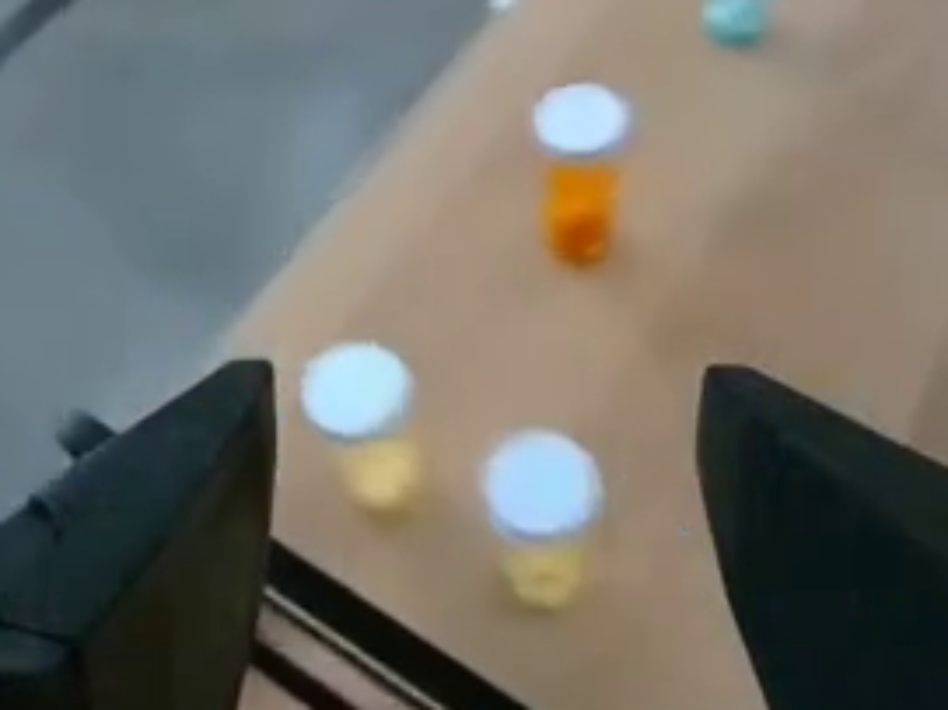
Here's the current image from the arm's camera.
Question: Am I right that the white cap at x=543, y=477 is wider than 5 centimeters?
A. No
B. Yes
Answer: A

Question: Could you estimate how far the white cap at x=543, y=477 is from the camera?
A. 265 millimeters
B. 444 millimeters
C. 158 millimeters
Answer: A

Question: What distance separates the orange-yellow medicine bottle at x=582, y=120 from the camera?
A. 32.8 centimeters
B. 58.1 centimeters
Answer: A

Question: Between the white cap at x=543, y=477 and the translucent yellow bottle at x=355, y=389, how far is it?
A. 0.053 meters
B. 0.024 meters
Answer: A

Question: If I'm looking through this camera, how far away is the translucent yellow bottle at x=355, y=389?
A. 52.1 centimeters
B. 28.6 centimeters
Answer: B

